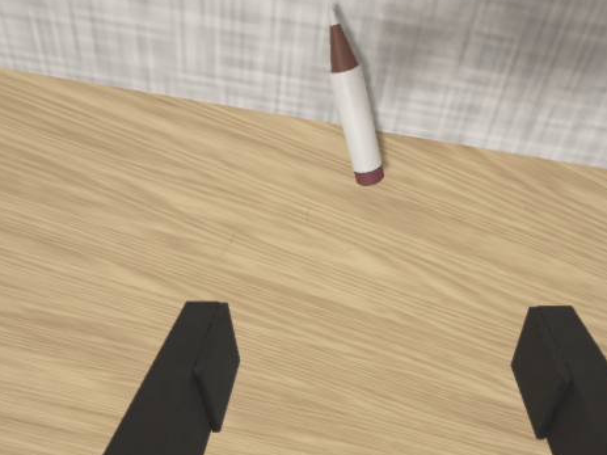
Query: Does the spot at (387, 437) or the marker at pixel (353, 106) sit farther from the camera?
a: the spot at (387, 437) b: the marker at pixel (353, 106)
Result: a: the spot at (387, 437)
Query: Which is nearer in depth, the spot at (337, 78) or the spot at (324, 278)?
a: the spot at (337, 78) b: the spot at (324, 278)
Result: a: the spot at (337, 78)
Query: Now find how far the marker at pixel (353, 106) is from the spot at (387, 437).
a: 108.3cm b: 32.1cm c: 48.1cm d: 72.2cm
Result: b: 32.1cm
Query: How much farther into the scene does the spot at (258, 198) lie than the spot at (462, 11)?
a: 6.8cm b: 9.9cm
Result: a: 6.8cm
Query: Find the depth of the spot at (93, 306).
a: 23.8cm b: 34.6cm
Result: b: 34.6cm
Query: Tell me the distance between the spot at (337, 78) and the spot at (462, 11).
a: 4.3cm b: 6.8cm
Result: b: 6.8cm
